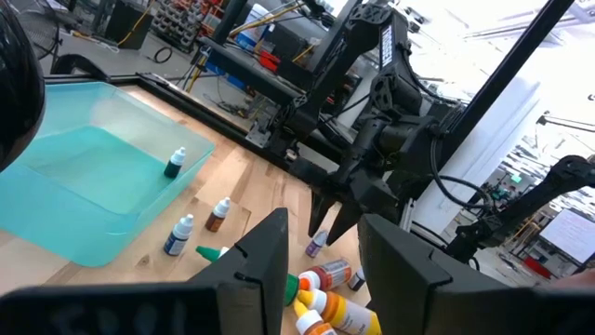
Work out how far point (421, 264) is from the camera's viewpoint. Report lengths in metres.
Estimated at 0.068 metres.
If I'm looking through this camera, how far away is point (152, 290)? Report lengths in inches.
Around 1.4 inches.
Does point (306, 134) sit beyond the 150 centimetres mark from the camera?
no
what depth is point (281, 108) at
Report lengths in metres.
0.798 metres from the camera.
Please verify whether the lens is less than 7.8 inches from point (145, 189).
no
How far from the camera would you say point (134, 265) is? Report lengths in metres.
0.294 metres, roughly.
